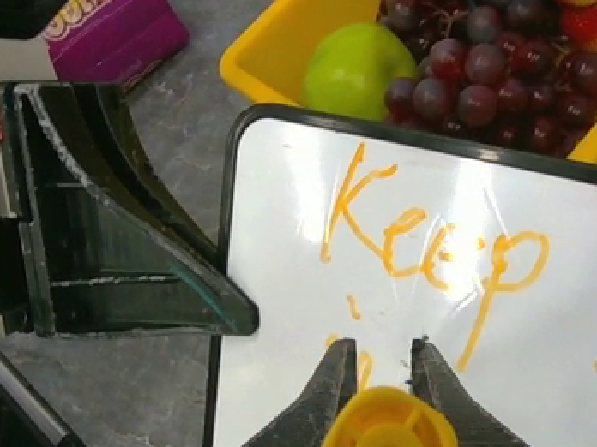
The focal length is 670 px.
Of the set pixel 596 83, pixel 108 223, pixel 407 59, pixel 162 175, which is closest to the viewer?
pixel 108 223

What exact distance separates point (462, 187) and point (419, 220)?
0.064ft

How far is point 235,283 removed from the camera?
281mm

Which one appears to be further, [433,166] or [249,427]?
[249,427]

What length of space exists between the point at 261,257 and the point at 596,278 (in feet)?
0.428

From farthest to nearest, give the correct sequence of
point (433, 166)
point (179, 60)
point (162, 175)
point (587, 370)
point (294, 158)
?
point (179, 60)
point (162, 175)
point (294, 158)
point (433, 166)
point (587, 370)

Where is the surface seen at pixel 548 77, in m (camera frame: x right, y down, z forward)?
(0.134, -0.079, 0.351)

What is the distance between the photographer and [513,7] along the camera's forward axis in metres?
0.358

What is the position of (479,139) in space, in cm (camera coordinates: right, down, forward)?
(9.7, -4.5, 35.3)

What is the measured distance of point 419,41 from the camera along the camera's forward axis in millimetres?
407

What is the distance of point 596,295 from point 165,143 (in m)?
0.393

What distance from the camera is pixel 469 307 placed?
22.0 cm

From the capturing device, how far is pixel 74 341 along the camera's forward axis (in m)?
0.465

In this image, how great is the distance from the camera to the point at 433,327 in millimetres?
229

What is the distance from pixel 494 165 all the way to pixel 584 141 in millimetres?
112

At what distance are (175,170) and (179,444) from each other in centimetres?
20.5

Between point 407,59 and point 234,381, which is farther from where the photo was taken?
point 407,59

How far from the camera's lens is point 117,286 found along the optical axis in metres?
0.285

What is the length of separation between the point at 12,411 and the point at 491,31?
37.0 centimetres

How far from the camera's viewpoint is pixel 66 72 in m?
0.537

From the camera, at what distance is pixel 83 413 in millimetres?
431

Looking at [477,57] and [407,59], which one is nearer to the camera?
[477,57]

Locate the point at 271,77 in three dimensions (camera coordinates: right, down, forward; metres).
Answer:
(-0.016, -0.094, 0.453)
